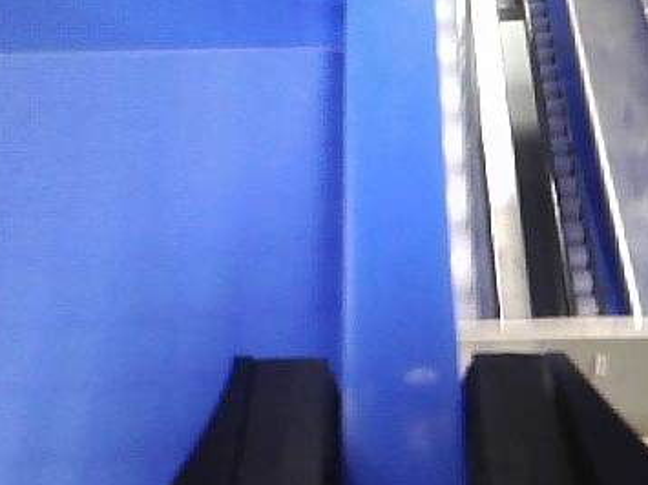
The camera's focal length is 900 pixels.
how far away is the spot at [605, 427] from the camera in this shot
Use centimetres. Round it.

It's 9 cm away.

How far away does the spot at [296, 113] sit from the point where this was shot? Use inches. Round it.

It's 13 in away.

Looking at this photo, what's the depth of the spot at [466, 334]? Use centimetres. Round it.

I'd estimate 31 cm.

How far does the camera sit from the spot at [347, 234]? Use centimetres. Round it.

Close to 13 cm.

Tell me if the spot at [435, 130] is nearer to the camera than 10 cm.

No.

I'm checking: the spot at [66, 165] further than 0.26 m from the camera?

Yes.

